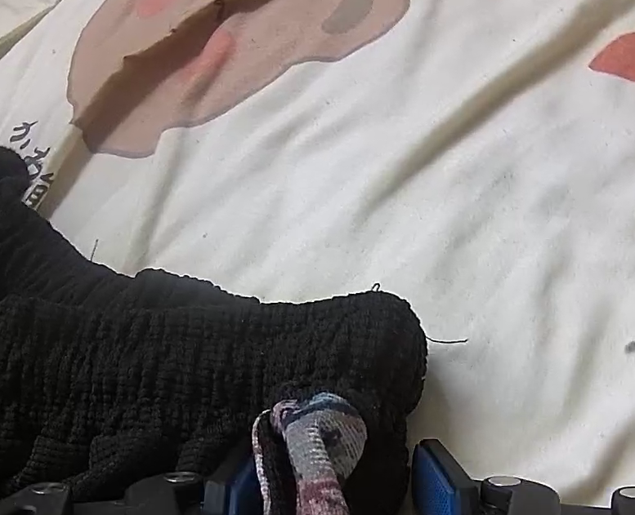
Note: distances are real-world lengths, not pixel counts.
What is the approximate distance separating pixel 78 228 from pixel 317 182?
0.105 metres

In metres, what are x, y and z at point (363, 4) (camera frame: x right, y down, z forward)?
(0.020, -0.121, 0.272)

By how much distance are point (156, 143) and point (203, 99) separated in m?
0.030

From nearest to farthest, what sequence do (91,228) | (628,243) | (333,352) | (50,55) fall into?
1. (333,352)
2. (628,243)
3. (91,228)
4. (50,55)

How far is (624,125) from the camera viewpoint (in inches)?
7.74

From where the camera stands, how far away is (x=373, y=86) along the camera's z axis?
0.240m

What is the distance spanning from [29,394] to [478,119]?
0.176 m

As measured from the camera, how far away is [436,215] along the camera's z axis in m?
0.198

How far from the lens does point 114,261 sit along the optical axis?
0.226 metres

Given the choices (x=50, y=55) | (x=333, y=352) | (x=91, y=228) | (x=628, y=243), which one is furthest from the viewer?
(x=50, y=55)

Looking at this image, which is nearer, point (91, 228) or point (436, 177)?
point (436, 177)

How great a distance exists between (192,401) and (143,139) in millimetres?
154

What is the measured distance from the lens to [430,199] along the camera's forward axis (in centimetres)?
20.3

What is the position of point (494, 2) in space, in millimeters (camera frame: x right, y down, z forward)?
(77, -116, 249)

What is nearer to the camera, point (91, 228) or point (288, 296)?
point (288, 296)

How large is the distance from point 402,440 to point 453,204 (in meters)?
0.092

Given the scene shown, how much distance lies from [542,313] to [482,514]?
0.092 metres

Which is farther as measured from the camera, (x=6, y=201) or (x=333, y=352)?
(x=6, y=201)

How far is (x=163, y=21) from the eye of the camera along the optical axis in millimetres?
310

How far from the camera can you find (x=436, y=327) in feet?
0.579

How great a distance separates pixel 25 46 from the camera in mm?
359

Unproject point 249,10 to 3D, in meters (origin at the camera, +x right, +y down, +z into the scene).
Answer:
(-0.036, -0.128, 0.295)

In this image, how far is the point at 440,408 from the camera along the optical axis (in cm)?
16.3
